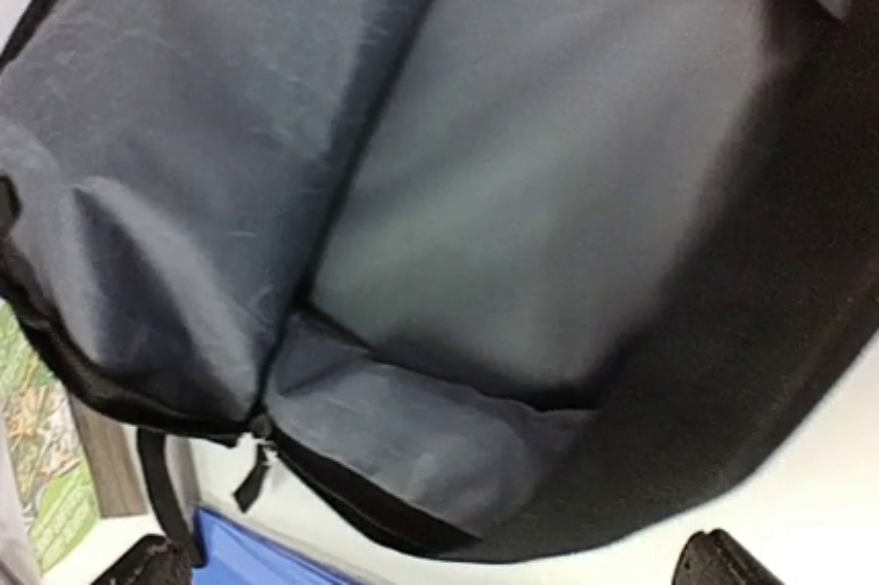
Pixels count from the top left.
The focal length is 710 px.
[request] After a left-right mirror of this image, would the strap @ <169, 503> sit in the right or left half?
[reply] right
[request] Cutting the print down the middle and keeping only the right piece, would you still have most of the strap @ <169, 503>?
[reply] no
